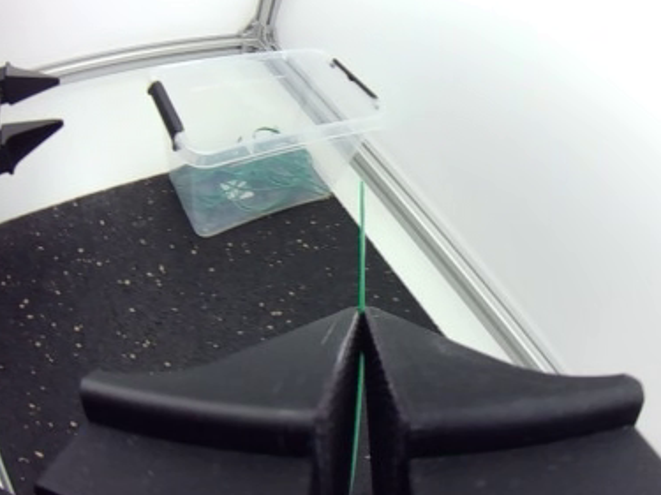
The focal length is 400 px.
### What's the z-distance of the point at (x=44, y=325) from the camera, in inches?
15.4

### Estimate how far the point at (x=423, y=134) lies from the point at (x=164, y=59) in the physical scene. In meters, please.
0.590

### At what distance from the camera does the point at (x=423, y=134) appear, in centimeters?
61.8

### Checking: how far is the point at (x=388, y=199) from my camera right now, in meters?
0.675

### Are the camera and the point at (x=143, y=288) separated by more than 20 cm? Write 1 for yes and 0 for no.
1

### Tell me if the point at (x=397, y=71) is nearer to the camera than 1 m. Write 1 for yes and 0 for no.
1

